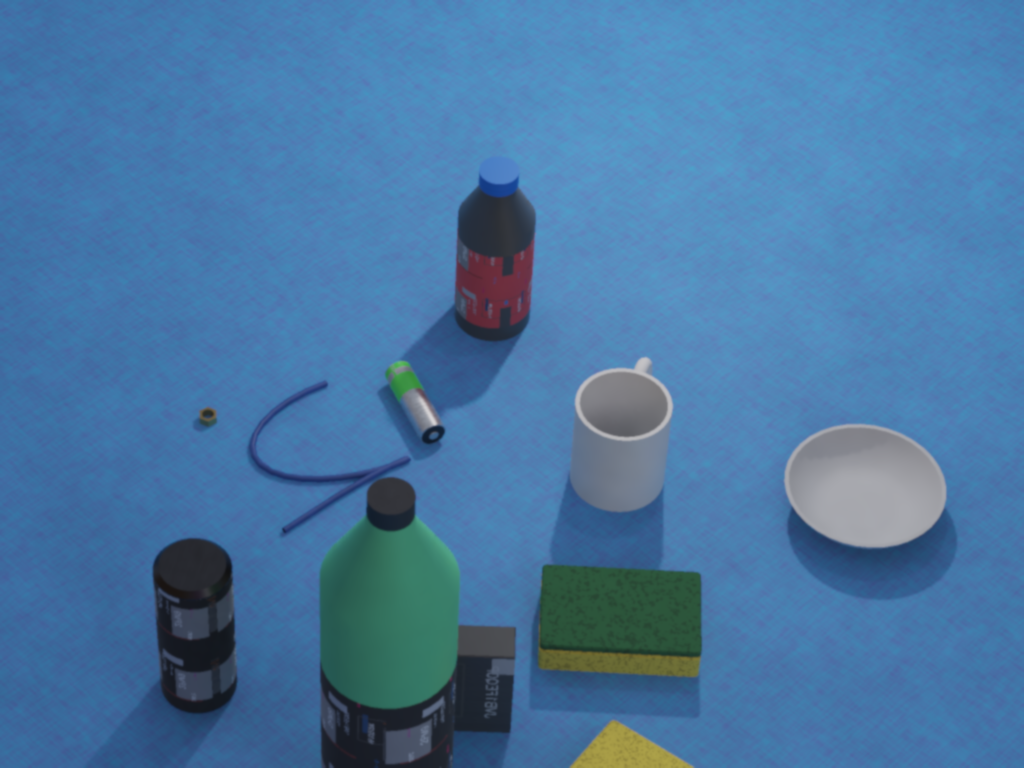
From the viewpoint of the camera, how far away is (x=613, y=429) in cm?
232.4

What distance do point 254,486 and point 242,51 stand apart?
0.481 metres

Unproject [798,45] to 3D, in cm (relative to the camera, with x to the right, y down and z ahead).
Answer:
(24.4, -28.8, 264.9)

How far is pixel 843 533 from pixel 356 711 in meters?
0.465

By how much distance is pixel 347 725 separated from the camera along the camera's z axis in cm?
199.6

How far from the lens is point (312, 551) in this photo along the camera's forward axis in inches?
88.73

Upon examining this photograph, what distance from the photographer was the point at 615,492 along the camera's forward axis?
227.4cm

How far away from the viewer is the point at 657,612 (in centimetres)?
219.1

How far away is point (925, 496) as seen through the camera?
229.4 cm

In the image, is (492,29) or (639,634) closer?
(639,634)

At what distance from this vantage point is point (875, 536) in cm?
227.9

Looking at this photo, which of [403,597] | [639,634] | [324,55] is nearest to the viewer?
[403,597]

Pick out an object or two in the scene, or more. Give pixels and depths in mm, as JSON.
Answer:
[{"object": "nut", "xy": [208, 413], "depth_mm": 2337}, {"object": "battery", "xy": [415, 402], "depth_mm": 2328}]

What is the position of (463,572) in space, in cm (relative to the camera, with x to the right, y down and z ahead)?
(-3.5, 13.6, 224.6)

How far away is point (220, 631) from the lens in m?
2.092

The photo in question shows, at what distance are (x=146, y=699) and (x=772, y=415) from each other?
531 mm

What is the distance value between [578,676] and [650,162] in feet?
1.740

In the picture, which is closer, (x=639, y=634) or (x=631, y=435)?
(x=639, y=634)
